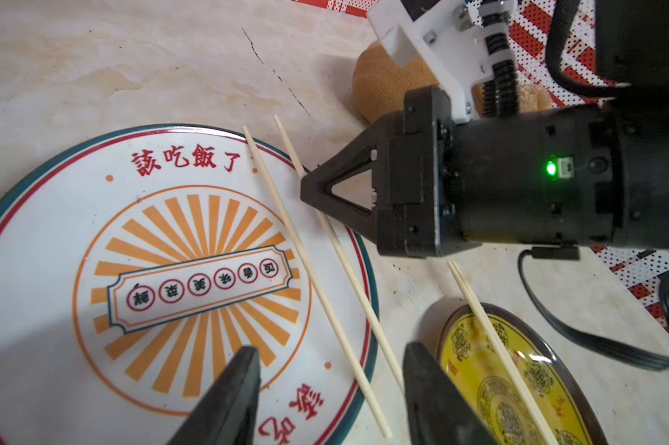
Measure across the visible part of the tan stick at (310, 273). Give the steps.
True size ≈ 19.8 cm
Endpoints: (242, 129), (389, 437)
Size in the image = √((389 − 242)² + (437 − 129)²) = 341 px
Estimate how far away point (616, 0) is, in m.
0.103
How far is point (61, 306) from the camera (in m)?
0.145
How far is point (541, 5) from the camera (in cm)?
52.9
